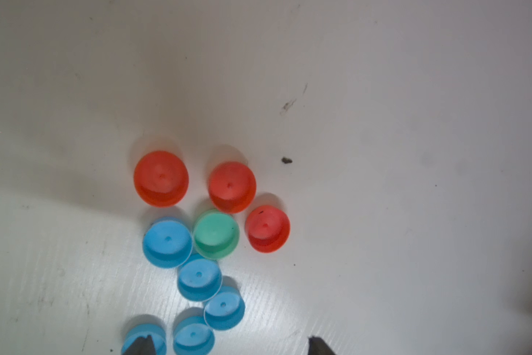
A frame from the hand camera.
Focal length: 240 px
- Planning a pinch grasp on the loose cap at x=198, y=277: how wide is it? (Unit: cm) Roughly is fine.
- Something like 3 centimetres.
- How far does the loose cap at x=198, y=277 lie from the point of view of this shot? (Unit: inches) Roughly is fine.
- 6 inches from the camera.
